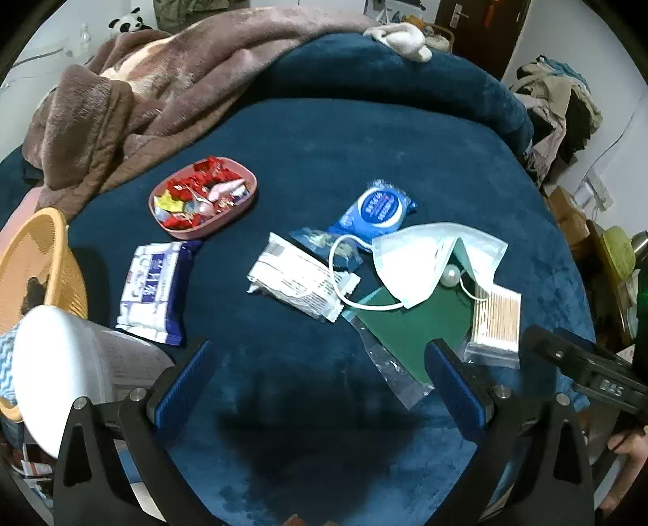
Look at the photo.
The surface at x=178, y=106 is how far from the camera in centimetres? Digits only.
Answer:
34.8
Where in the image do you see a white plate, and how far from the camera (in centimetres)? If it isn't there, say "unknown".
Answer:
unknown
At which pixel can you see the white surgical face mask, and how far away, in centimetres? If it isn't there, say "unknown".
Answer:
x=429, y=263, 23.8 cm
Give a pixel on the blue round-labelled wipes pack, and its distance along the optical axis in centimetres. If it isn't there, say "unknown".
Answer:
x=374, y=208, 27.8 cm
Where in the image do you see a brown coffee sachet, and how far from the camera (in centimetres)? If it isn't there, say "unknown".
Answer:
unknown
distance camera the white crinkled sachet
Use centimetres. Digits only. If it isn't there, say "unknown".
Answer:
22.7
Locate the dark blue plush bedspread with one point. If it isn't there, say "unknown".
Answer:
x=364, y=141
